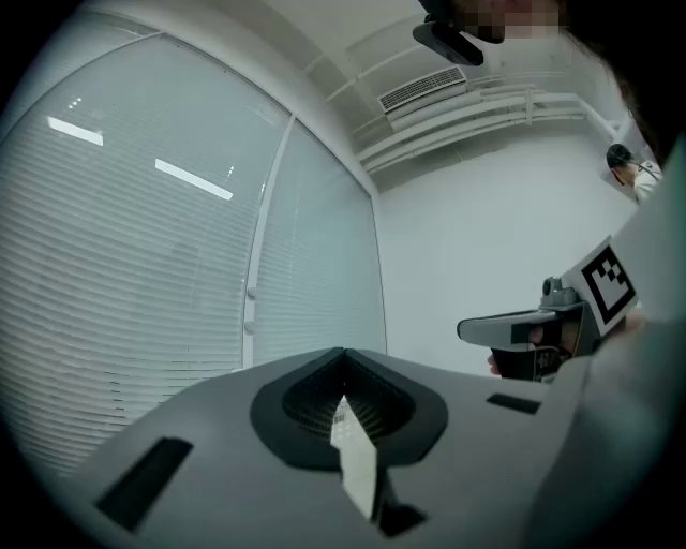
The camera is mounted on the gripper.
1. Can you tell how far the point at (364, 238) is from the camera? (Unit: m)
Depth: 1.28 metres.
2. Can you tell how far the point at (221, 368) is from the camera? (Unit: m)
Depth: 0.35 metres.
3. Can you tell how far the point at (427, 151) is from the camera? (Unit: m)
Depth: 1.37 metres.
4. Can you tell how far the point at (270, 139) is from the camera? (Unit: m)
Depth: 0.63 metres.
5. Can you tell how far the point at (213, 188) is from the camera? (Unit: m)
Depth: 0.41 metres.
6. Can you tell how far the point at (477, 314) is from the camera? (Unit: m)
Depth: 0.91 metres.
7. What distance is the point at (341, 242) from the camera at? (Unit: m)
About 0.98 metres from the camera.
